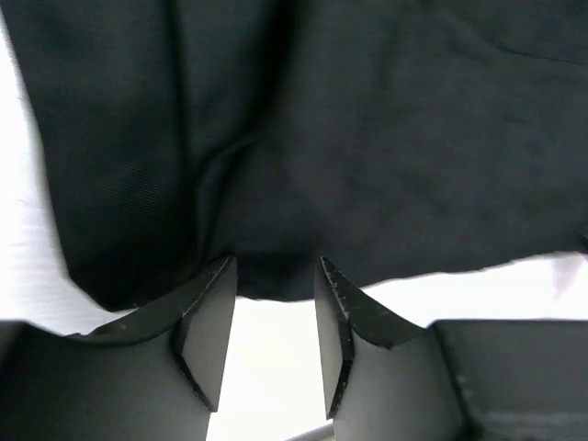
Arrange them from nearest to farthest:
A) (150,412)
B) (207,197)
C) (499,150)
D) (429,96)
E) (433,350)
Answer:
1. (433,350)
2. (150,412)
3. (207,197)
4. (429,96)
5. (499,150)

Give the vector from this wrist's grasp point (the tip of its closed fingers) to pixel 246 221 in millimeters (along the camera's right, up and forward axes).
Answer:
(-14, 17, 14)

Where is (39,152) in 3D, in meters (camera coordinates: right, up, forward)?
(-0.088, 0.025, 0.124)

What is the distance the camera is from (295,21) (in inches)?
5.37

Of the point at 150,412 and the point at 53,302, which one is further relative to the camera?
the point at 53,302

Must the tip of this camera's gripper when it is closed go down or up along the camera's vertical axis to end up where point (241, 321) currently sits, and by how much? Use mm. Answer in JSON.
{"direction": "down", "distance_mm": 39}

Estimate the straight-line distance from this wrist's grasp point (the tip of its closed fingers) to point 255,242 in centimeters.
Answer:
2.4

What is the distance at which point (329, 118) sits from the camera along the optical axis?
0.522 feet

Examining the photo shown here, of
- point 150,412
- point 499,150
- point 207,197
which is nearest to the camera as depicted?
point 150,412

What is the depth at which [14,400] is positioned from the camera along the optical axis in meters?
0.036

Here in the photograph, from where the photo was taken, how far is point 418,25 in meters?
0.162

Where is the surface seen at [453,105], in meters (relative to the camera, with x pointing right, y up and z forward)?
(0.087, 0.063, 0.190)

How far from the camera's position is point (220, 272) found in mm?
121

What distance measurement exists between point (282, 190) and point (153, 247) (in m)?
0.061

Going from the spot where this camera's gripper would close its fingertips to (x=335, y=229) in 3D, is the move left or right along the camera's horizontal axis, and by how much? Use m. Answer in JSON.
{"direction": "right", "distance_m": 0.030}

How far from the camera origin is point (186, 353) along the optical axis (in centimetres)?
8.2

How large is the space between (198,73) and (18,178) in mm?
75

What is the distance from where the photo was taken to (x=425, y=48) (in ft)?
0.553

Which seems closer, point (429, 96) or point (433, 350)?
point (433, 350)

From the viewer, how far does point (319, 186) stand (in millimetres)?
173

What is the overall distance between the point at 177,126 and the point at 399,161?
115mm

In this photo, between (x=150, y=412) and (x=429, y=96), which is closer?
(x=150, y=412)

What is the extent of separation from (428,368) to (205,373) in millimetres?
78

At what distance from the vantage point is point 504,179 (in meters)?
0.232

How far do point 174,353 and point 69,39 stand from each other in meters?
0.100

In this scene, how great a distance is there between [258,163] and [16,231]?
0.097m

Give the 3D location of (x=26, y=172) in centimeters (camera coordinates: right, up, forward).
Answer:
(-9.4, 1.8, 12.7)
